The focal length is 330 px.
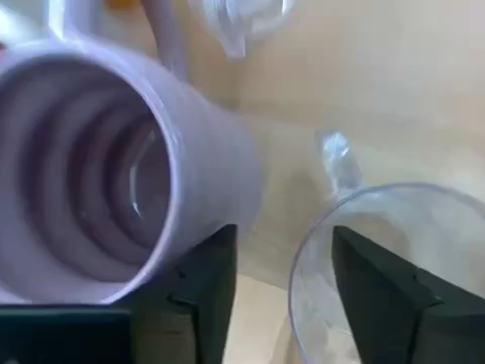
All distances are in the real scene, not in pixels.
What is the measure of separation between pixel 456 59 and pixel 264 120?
10.8 cm

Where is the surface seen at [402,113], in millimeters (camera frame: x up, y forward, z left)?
(37, 173, -87)

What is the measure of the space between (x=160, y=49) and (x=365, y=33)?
0.119 meters

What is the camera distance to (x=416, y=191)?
0.566 feet

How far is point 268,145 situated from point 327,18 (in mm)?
78

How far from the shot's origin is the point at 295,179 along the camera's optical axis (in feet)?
0.608

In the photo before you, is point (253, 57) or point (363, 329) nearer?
point (363, 329)

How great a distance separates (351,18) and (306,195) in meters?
0.101

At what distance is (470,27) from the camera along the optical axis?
165 millimetres

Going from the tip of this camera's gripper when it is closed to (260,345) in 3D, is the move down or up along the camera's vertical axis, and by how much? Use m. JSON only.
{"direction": "down", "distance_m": 0.079}

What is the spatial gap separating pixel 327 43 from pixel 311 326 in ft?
0.533

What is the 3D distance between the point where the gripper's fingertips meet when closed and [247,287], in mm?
96

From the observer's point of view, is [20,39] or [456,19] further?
[20,39]

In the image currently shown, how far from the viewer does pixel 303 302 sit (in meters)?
0.187

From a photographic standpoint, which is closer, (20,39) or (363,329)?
(363,329)

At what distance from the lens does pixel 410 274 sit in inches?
2.67

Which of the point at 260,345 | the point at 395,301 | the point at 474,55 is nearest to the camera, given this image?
the point at 395,301

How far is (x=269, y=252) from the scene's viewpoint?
0.188m

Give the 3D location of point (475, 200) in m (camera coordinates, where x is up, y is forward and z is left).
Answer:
(-0.010, 0.166, -0.124)

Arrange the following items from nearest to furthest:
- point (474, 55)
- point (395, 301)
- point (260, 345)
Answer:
point (395, 301) → point (474, 55) → point (260, 345)

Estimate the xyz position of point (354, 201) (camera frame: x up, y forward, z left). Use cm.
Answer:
(-1.1, 17.9, -6.2)

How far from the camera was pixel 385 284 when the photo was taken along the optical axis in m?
0.067

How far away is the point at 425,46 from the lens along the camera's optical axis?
0.557ft

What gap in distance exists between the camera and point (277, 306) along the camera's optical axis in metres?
0.191

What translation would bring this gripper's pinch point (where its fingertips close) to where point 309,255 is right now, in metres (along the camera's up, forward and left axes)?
(-0.022, 0.076, -0.022)

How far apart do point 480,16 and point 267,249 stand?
0.169 metres

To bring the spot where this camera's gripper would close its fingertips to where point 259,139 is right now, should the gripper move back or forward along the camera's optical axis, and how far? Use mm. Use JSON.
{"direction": "forward", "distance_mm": 80}
